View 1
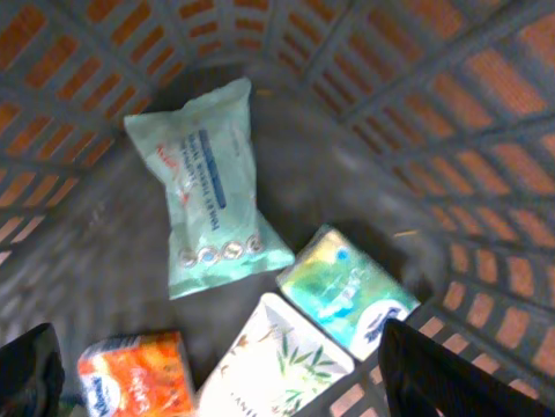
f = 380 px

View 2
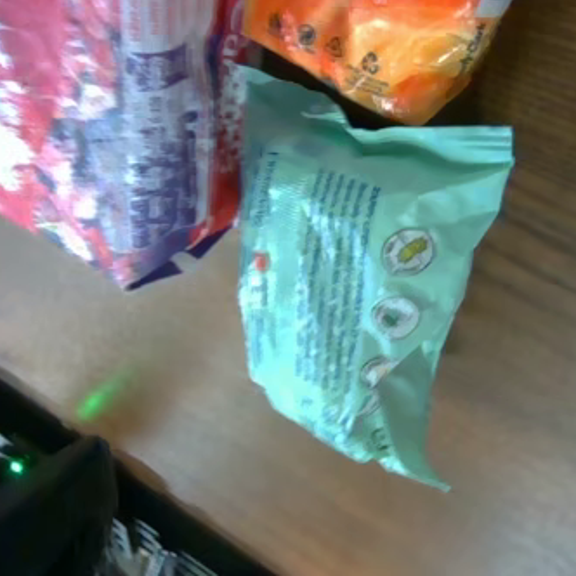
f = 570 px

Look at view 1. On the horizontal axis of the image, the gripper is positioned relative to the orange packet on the right.
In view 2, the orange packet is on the right.
